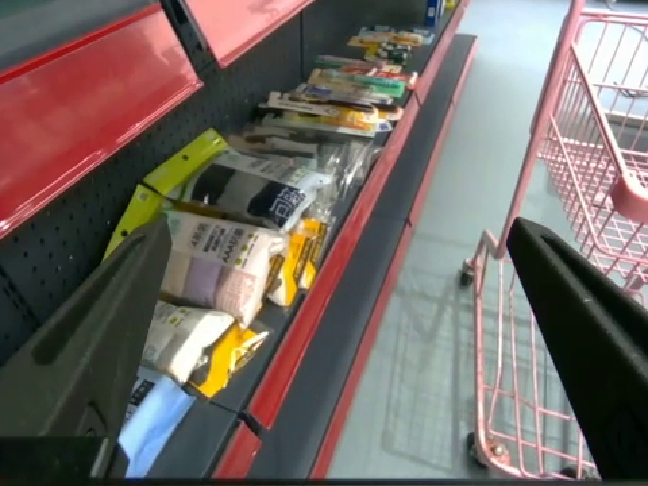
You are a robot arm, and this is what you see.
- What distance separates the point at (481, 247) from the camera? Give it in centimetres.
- about 121.1 centimetres
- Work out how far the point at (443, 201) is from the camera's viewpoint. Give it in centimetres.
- about 155.6 centimetres
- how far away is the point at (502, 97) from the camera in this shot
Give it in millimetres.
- about 2176 millimetres
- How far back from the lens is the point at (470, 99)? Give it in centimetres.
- about 212.8 centimetres
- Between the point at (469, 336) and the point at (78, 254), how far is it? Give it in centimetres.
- about 94.1 centimetres
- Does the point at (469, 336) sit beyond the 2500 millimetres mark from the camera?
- no
